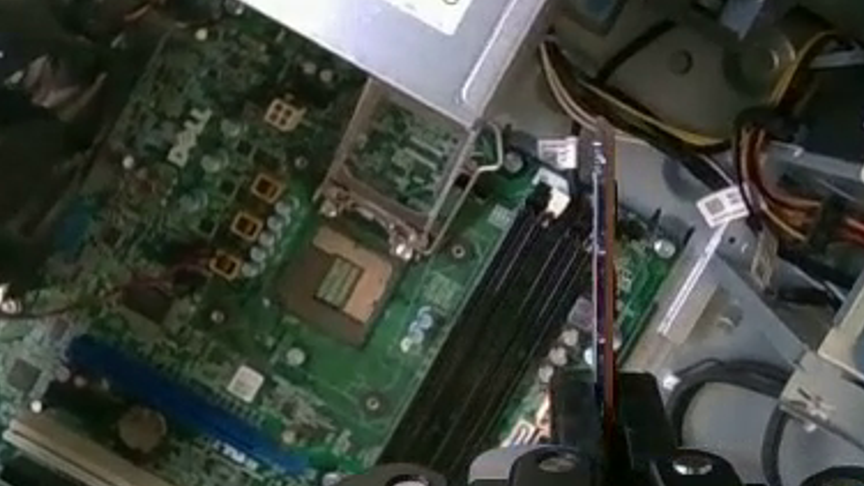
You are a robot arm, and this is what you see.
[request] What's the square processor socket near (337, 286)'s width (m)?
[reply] 0.042
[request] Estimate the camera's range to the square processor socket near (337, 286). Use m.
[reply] 0.380
